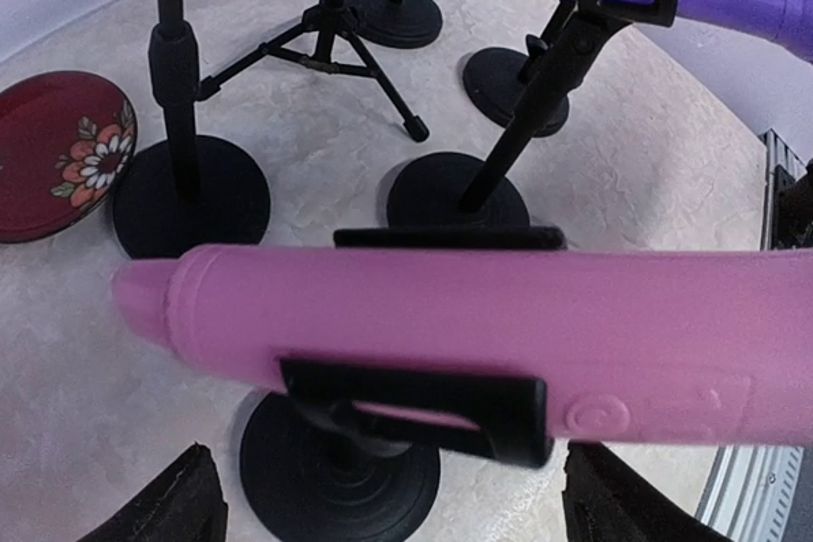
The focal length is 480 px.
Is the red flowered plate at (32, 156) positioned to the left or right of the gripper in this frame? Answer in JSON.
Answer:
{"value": "left"}
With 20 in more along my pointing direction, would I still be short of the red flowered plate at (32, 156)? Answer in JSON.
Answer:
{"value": false}
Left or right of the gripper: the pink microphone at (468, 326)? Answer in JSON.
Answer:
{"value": "right"}
